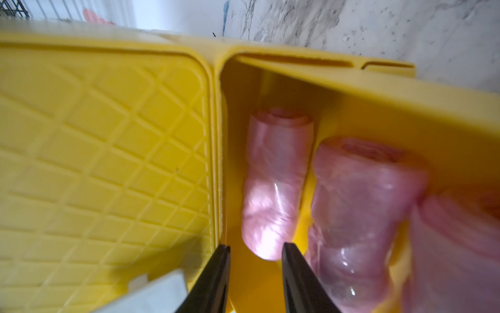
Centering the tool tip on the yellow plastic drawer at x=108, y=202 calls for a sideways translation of 4 centimetres to the left.
